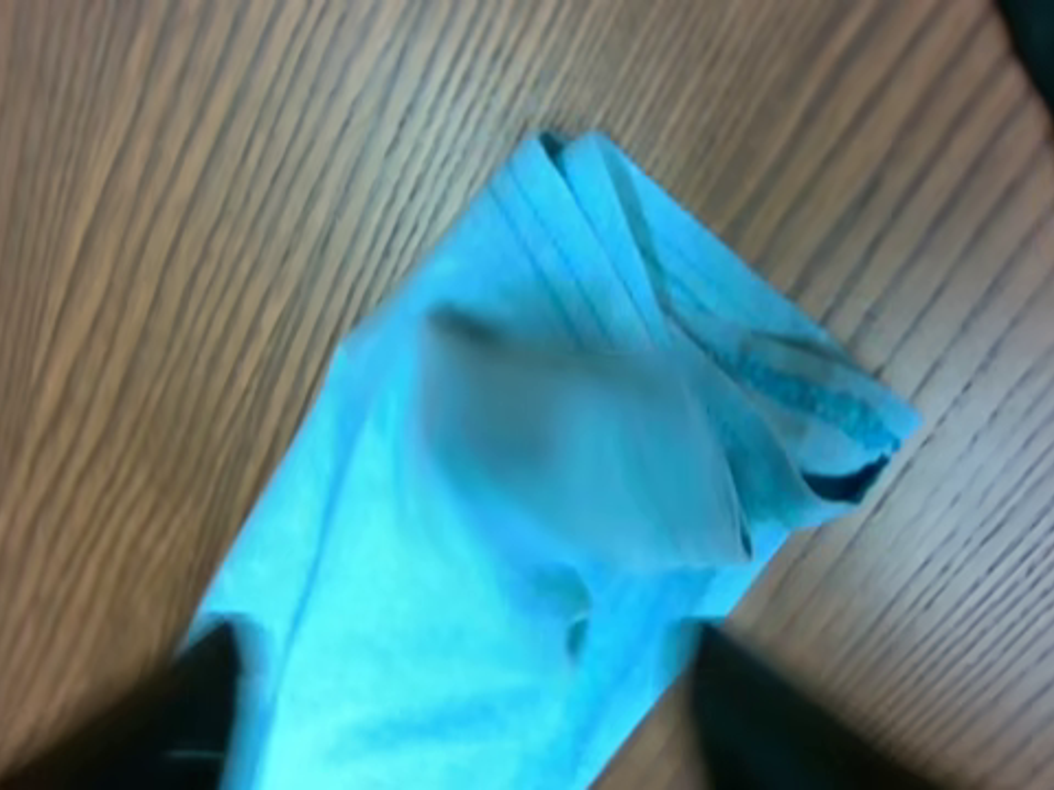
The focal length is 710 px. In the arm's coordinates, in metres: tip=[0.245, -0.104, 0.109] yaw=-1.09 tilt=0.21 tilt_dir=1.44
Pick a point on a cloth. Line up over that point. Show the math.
Cloth: pixel (593, 418)
Going straight down, the gripper lands at: (530, 408)
Error right in the image ~ 0.017 m
Error up in the image ~ -0.002 m
Image right, in the arm's axes = (cos(yaw), sin(yaw)) = (cos(-1.09), sin(-1.09)) = (0.462, -0.887)
Image up, in the arm's axes = (-sin(yaw), cos(yaw)) = (0.887, 0.462)
Move = error right * image right + error up * image up = 0.017 * (0.462, -0.887) + (-0.002) * (0.887, 0.462) = (0.006, -0.016) m
New position = tip + move = (0.245, -0.104) + (0.006, -0.016) = (0.251, -0.120) m
Distance to move = sqrt(0.006**2 + (-0.016)**2) = 0.017 m
Lined up before moving (within 0.02 m)? 0.017 < 0.02, so yes
